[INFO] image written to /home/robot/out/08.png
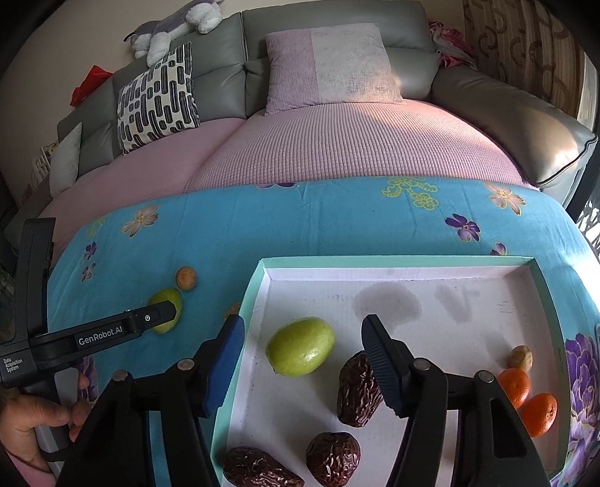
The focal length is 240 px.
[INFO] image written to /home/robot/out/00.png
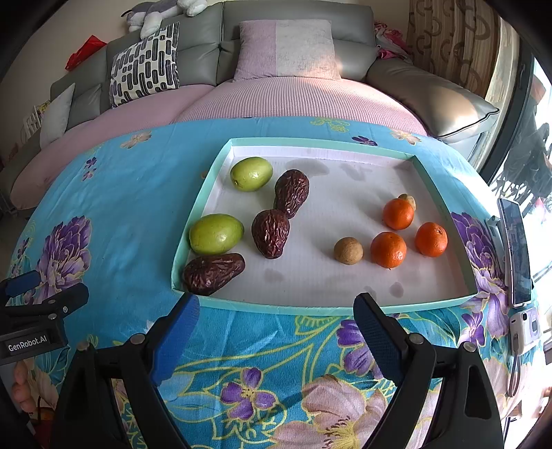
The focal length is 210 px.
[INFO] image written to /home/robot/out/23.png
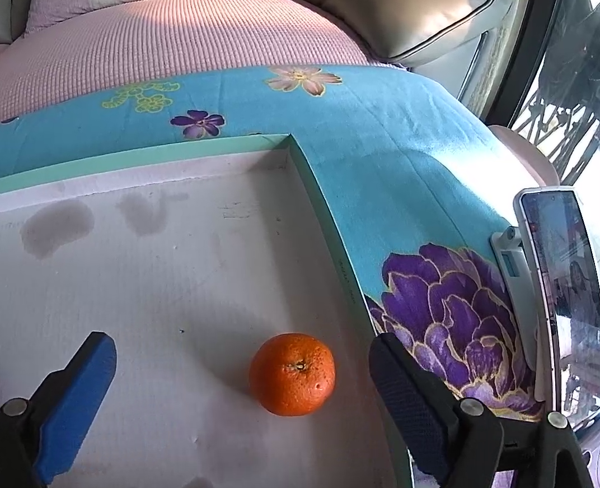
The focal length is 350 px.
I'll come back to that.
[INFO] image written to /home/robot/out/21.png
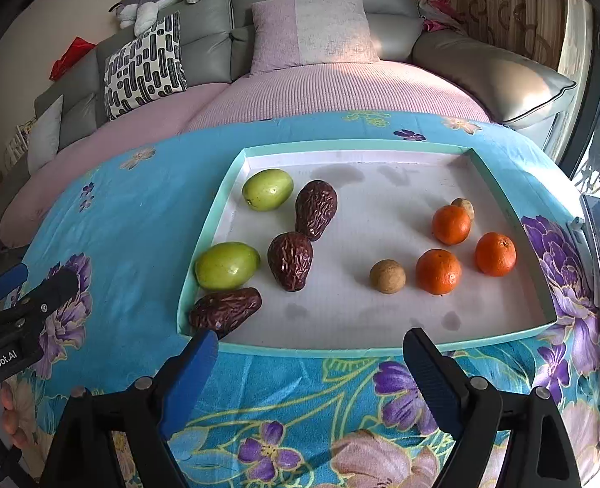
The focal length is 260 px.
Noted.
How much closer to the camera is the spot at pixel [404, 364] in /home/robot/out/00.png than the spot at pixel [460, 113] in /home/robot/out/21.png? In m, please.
0.367 m
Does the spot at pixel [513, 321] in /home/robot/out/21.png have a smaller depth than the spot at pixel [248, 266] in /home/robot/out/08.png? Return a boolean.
true
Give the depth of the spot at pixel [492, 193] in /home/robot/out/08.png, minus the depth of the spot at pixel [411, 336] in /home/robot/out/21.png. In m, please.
0.173 m
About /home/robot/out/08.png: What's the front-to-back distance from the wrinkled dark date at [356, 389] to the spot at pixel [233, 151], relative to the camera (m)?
0.344 m
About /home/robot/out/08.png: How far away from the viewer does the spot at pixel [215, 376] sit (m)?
0.069 m
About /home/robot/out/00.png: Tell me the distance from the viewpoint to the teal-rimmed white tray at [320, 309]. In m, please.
0.144 m
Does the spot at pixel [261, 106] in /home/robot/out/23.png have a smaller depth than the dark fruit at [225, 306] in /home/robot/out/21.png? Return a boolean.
false
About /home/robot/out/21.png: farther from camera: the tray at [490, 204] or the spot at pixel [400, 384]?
the tray at [490, 204]
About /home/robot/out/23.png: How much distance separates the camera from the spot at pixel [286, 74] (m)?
0.351 m
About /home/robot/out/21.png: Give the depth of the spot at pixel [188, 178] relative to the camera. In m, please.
0.335 m
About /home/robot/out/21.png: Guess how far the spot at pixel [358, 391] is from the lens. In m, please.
0.143 m
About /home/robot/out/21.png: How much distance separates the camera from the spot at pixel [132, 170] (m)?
0.392 m
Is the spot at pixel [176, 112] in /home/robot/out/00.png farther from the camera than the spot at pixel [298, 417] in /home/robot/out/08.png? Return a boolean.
true
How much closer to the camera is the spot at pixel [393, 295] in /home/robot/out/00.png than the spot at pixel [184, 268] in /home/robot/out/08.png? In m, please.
0.062 m
